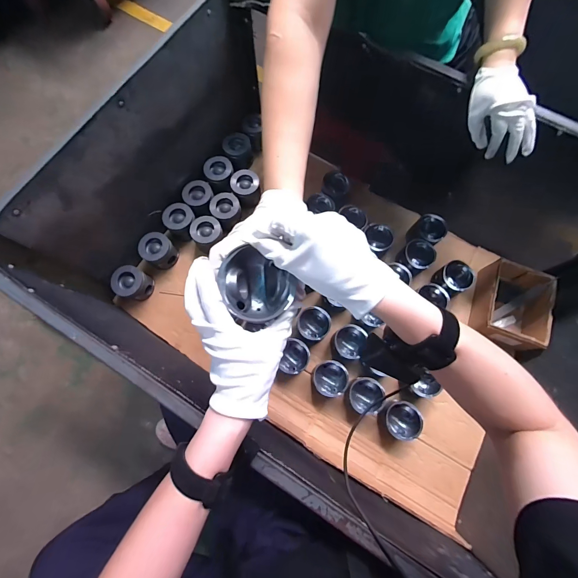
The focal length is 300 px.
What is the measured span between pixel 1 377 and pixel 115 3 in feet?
6.220

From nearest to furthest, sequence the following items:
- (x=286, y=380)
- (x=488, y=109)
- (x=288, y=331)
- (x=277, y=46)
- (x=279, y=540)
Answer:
1. (x=288, y=331)
2. (x=277, y=46)
3. (x=279, y=540)
4. (x=488, y=109)
5. (x=286, y=380)

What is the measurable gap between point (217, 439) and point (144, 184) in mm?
672

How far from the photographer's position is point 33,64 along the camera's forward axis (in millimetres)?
1592

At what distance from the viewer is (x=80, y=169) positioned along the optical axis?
58.1 centimetres

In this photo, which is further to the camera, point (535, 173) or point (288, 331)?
point (535, 173)

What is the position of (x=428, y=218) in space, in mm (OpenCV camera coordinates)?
(396, -201, 850)

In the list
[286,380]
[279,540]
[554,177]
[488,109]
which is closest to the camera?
[279,540]

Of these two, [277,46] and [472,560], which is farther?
[472,560]

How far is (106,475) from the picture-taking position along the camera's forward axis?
3.015 ft

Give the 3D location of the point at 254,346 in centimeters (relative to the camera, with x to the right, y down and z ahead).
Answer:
(-3.6, 6.0, 31.3)

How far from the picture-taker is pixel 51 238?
2.039 ft

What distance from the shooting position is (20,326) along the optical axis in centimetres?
114.4

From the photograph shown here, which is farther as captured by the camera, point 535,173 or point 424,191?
point 535,173

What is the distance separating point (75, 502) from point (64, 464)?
130 mm

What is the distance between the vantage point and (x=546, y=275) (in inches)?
30.81

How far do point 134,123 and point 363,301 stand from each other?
2.101 ft

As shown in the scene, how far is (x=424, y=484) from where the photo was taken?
0.705m

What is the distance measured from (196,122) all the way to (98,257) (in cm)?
43.1

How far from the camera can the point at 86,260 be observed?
739 mm

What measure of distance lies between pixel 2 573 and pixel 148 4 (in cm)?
252.2

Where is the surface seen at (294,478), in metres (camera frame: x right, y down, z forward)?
(0.007, 0.248, 0.393)

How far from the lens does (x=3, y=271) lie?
19.27 inches
